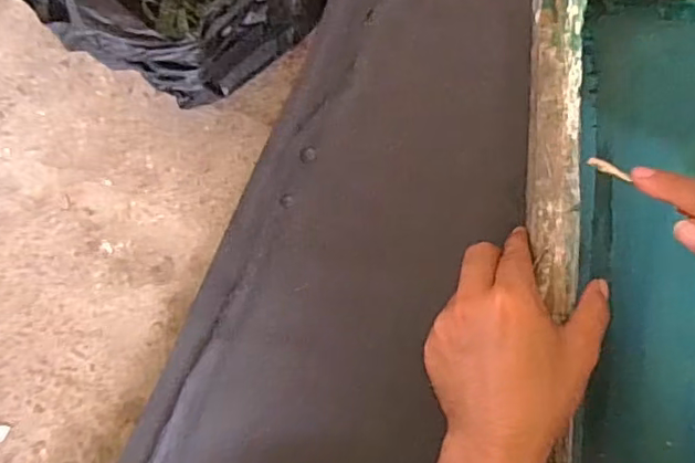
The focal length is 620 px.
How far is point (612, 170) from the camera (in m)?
0.399
